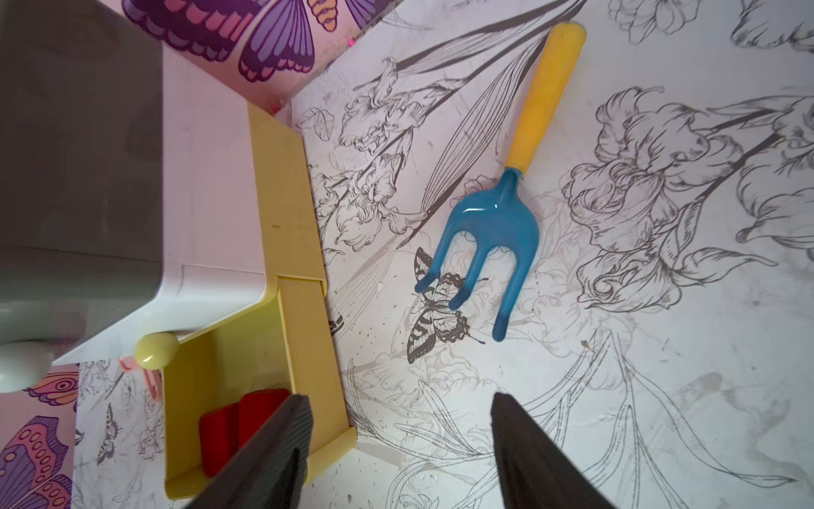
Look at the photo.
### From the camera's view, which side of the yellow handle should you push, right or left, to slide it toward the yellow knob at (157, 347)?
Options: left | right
right

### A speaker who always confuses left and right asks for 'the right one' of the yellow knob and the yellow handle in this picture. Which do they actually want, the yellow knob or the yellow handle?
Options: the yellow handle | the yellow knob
the yellow knob

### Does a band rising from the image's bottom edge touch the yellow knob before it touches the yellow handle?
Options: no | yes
yes

